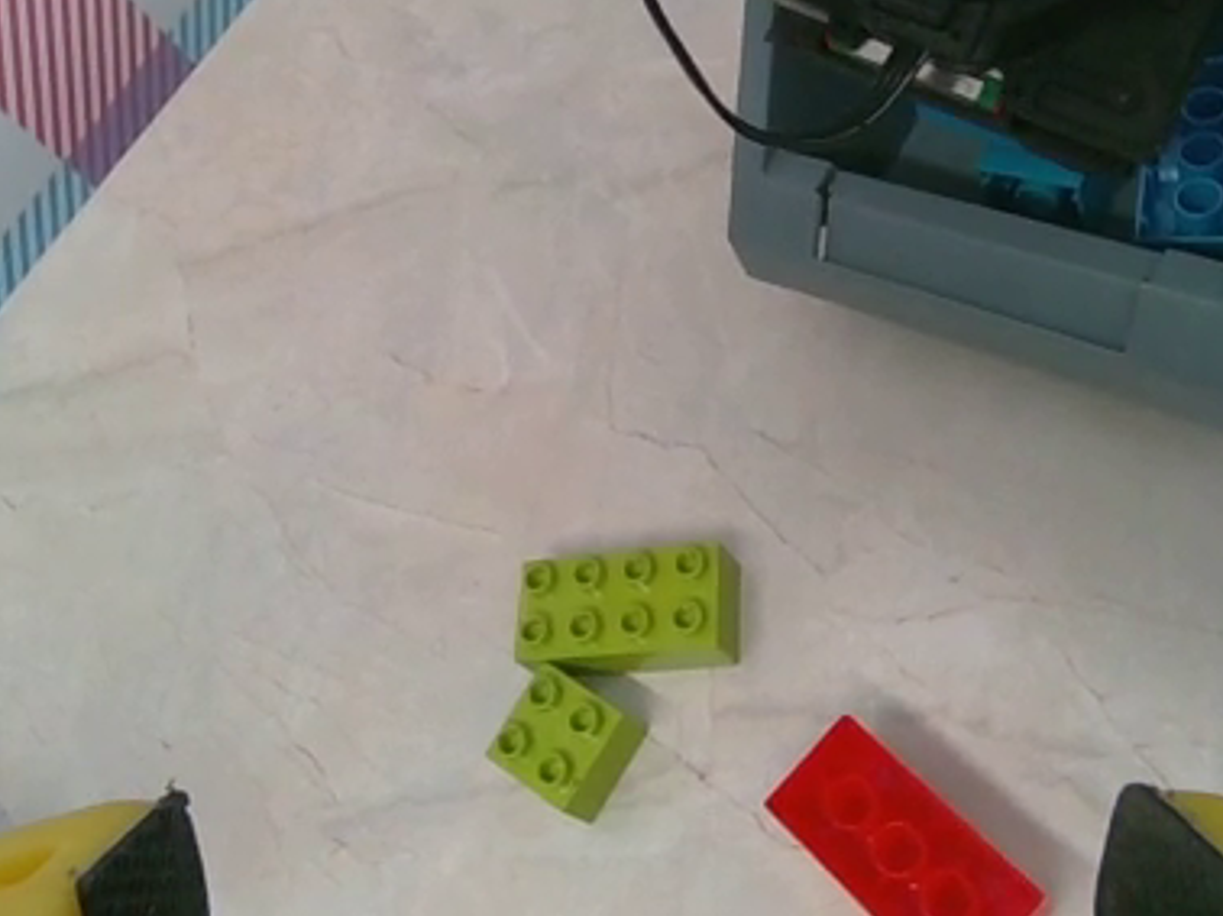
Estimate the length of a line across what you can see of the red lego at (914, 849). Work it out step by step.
Actual span ~ 3.0 cm
Opposite edges: (864, 904), (949, 811)
Apparent span = sqrt((949 - 864)**2 + (904 - 811)**2) = 126 px
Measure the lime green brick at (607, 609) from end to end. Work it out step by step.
Actual span ~ 6.6 cm
Opposite edges: (520, 614), (737, 604)
Apparent span = sqrt((737 - 520)**2 + (614 - 604)**2) = 217 px
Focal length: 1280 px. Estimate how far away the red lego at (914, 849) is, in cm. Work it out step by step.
Depth = focal length * actual span / apparent span = 1280 * 3.0 / 126 = 30.5 cm
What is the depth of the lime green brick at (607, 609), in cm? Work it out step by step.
Depth = focal length * actual span / apparent span = 1280 * 6.6 / 217 = 38.9 cm
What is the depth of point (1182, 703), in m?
0.315
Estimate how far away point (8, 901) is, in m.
0.072
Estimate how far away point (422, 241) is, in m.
0.503
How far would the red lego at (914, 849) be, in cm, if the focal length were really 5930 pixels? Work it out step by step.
Depth = focal length * actual span / apparent span = 5930 * 3.0 / 126 = 141.2 cm
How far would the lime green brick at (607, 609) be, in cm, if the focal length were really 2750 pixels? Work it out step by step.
Depth = focal length * actual span / apparent span = 2750 * 6.6 / 217 = 83.6 cm
